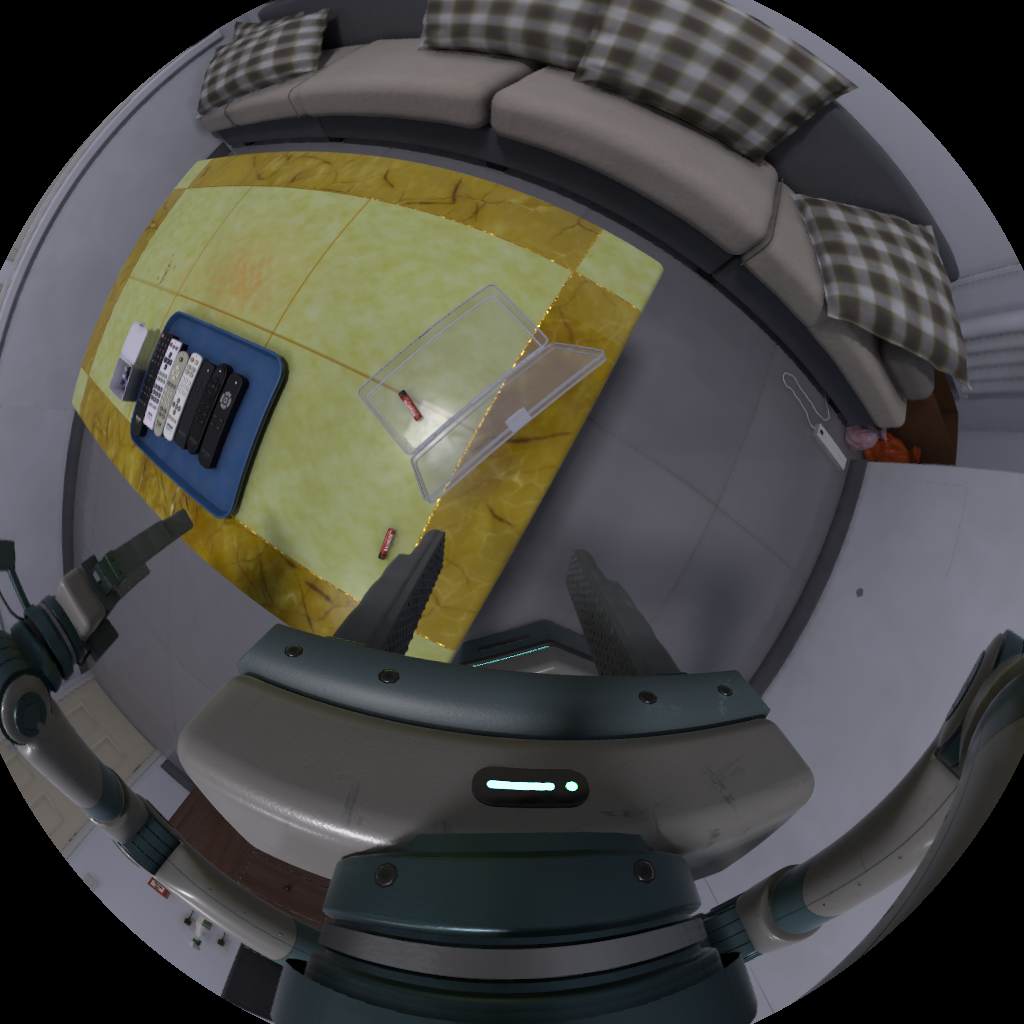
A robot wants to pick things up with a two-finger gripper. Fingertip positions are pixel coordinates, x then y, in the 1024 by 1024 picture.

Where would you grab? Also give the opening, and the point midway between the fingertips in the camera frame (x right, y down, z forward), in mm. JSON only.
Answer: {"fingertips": [[514, 403], [537, 430]], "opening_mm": 35, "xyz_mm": [13, -91, 318]}

